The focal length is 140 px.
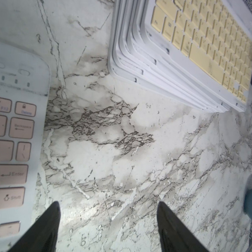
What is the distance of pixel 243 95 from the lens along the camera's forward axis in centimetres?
27.9

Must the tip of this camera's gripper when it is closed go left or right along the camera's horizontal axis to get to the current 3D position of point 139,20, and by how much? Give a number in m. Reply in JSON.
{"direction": "right", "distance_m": 0.026}

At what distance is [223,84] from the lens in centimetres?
23.3

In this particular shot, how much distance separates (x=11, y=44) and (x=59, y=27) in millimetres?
41

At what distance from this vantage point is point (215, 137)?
338 millimetres

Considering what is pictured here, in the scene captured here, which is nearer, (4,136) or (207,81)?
(4,136)

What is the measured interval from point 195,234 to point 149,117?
0.265 m

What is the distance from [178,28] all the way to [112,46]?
0.073m

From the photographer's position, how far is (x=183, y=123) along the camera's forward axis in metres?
0.253

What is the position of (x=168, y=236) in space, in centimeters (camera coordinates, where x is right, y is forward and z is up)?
(2.0, 7.3, -5.2)

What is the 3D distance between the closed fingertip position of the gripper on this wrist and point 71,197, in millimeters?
56

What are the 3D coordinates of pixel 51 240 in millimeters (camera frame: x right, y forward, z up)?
(-45, 77, -64)

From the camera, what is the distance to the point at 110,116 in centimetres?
15.5

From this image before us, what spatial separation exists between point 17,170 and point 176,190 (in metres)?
0.240

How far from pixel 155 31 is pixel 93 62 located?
0.064 m

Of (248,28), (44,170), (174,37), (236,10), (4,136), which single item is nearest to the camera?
(4,136)

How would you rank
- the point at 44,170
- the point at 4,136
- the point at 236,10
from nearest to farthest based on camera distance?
the point at 4,136 < the point at 44,170 < the point at 236,10

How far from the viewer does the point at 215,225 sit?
14.65 inches

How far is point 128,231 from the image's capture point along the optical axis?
7.28 inches

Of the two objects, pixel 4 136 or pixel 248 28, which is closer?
pixel 4 136

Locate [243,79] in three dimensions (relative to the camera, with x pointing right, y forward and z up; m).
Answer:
(0.195, 0.274, 0.074)

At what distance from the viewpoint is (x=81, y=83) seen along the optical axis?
0.130 metres

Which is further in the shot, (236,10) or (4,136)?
(236,10)

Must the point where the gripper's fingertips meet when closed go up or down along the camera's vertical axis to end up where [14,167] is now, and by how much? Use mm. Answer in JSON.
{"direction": "up", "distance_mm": 21}

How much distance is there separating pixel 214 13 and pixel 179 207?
27.8 centimetres

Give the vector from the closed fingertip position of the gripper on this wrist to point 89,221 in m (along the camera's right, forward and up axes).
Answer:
(-0.025, 0.052, -0.045)

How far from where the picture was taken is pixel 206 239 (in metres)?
0.344
